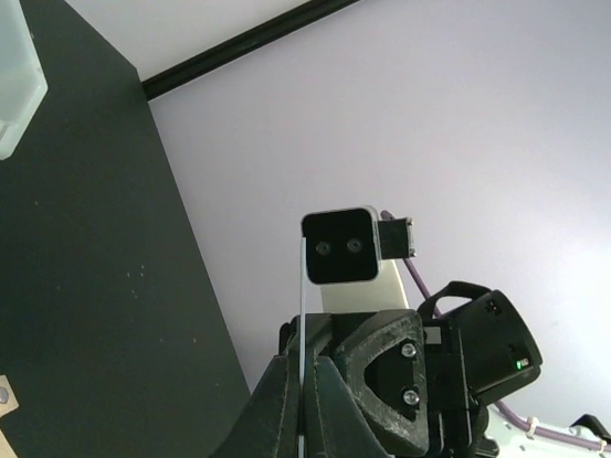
[request] Say how far the spot at pixel (8, 213) is from the spot at pixel (244, 116). Answer in m.
[reply] 0.565 metres
[request] Which has the larger distance to the camera, the spot at pixel (606, 118) or the spot at pixel (95, 136)?
[reply] Farther: the spot at pixel (606, 118)
[request] Relative to the camera, is the spot at pixel (8, 213) farther off than the spot at pixel (340, 118)?
[reply] no
[request] How much further away from here is the spot at pixel (244, 116) than the spot at pixel (136, 375)? Answer in m.
[reply] 0.429 metres farther.
